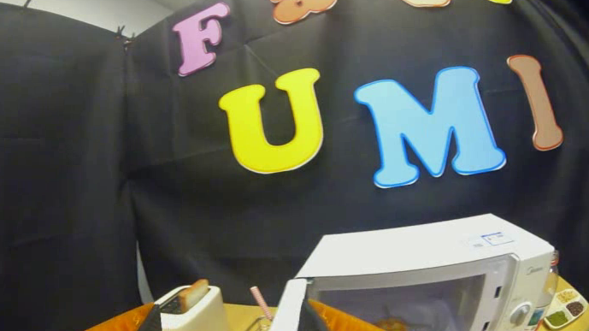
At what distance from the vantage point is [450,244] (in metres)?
0.40

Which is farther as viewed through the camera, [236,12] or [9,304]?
[236,12]

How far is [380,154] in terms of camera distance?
2.258 ft

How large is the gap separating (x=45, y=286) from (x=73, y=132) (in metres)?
0.57

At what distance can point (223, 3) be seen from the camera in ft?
2.93

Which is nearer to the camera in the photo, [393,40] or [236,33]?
[393,40]

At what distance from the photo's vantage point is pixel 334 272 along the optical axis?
1.207ft

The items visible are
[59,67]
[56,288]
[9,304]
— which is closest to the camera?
[9,304]

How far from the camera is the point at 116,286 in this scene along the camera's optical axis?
717 millimetres

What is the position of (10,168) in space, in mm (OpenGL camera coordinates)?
(-767, 22, -476)

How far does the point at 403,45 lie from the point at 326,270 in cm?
67.8

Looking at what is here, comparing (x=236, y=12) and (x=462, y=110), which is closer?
(x=462, y=110)

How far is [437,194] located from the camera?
0.63 metres

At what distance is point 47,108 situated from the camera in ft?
2.02

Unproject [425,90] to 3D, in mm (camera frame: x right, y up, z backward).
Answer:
(347, 227, -649)

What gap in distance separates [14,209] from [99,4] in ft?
5.76

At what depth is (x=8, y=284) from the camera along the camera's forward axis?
1.230ft

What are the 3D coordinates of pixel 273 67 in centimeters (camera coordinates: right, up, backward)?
(-5.1, 34.0, -80.5)

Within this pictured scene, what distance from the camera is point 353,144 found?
0.71 meters

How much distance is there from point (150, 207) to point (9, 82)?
72.4 centimetres

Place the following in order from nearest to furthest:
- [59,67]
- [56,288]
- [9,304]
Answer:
1. [9,304]
2. [56,288]
3. [59,67]

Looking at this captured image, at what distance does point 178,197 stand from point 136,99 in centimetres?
48.9

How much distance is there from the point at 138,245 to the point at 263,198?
0.55 meters
